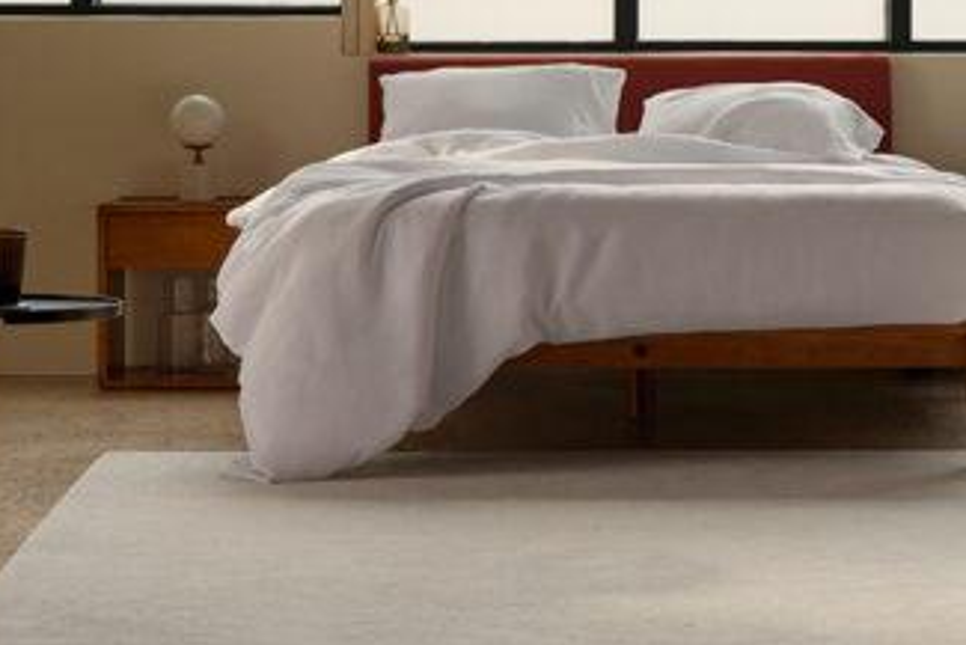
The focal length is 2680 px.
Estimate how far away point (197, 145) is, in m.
7.18
